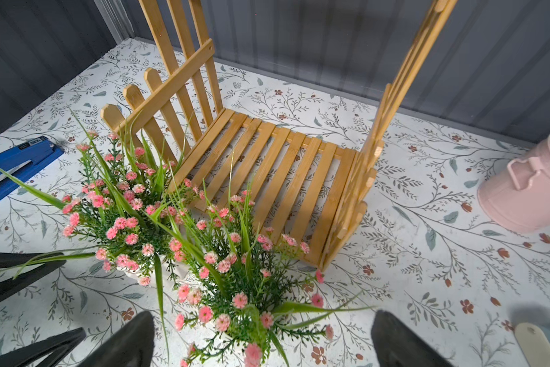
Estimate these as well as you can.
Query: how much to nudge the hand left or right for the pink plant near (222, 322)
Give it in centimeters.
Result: 3.4 left
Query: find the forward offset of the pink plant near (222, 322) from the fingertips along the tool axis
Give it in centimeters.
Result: 4.2
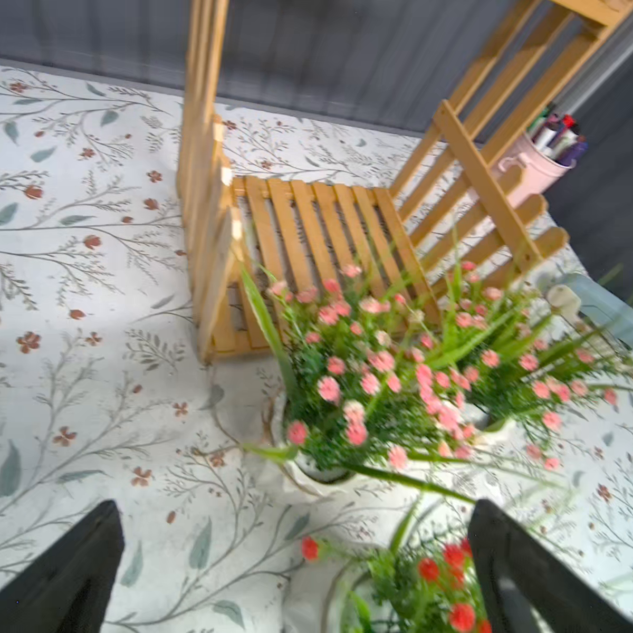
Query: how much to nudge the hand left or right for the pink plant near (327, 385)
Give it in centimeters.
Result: 1.7 right
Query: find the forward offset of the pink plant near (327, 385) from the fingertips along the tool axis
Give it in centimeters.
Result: 8.4
